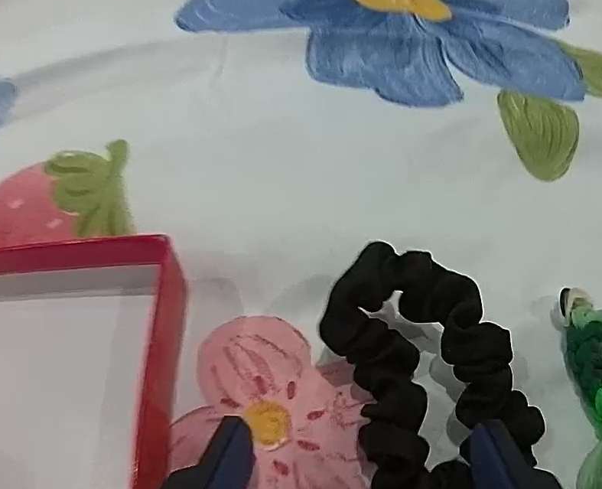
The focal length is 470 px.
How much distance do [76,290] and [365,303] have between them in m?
0.114

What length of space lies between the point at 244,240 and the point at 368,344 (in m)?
0.070

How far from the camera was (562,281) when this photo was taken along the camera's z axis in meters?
0.170

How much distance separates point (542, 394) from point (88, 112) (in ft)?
0.786

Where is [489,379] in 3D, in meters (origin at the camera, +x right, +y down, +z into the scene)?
(0.056, 0.039, 0.128)

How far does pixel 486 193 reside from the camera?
19.3 cm

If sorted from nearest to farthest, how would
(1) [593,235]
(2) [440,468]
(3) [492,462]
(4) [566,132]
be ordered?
(3) [492,462] < (2) [440,468] < (1) [593,235] < (4) [566,132]

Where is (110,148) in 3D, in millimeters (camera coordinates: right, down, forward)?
(-87, -45, 201)

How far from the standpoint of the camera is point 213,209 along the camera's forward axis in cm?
18.8

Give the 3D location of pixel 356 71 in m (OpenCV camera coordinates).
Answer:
(0.027, -0.092, 0.238)

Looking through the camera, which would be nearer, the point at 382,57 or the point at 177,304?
the point at 177,304

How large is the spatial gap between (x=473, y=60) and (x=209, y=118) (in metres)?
0.159

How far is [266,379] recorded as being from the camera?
0.497 ft

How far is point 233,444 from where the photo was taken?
104 millimetres

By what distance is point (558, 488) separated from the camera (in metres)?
0.070

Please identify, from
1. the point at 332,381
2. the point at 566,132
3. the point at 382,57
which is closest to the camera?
the point at 332,381

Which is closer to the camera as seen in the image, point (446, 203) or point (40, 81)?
point (446, 203)

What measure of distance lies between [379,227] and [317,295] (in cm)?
3.8

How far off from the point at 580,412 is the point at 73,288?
0.197 m

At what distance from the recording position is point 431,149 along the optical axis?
0.673 ft

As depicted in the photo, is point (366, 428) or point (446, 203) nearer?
point (366, 428)

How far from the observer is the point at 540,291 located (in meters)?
0.167

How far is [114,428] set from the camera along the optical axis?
14.2 centimetres
